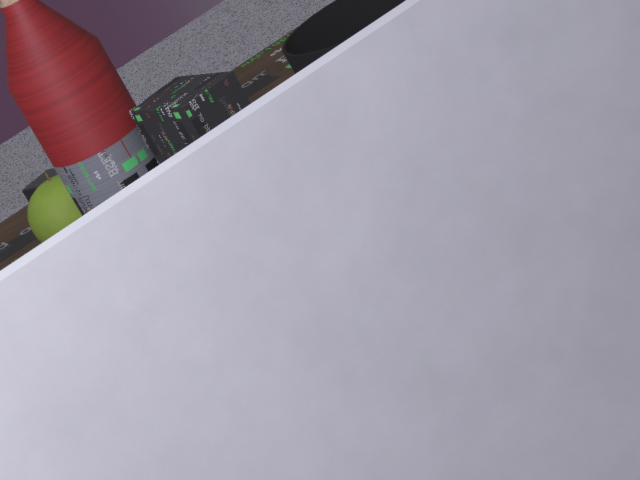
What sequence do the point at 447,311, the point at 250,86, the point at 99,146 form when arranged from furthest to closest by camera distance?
the point at 250,86
the point at 99,146
the point at 447,311

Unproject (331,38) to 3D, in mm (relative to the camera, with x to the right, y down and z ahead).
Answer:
(11, -200, 2163)

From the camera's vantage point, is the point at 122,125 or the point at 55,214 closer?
the point at 122,125

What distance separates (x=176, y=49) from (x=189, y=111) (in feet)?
15.899

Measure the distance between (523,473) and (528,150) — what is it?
23.2 centimetres

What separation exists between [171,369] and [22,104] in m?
0.473

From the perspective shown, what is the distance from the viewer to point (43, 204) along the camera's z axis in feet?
7.030

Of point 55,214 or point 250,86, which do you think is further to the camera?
point 250,86

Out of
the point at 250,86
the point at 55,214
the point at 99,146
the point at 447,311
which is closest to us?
the point at 447,311

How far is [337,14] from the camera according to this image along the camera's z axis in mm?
2163

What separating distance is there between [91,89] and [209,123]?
11.4 cm

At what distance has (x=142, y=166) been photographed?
1854 millimetres

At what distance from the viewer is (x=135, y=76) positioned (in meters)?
6.533

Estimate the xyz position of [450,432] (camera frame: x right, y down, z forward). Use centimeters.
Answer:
(9.2, 13.5, 153.4)

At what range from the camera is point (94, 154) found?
1.837 metres

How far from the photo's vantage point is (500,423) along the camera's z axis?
5.088 feet

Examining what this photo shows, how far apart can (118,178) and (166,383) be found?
440 millimetres

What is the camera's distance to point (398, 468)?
1.519 m

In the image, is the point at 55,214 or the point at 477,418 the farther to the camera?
the point at 55,214

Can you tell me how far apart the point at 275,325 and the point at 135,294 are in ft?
0.340

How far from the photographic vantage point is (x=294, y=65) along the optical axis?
2.067 meters

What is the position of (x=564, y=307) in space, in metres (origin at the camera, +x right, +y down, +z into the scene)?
(0.175, 0.048, 1.563)

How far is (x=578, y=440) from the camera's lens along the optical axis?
158.1 centimetres
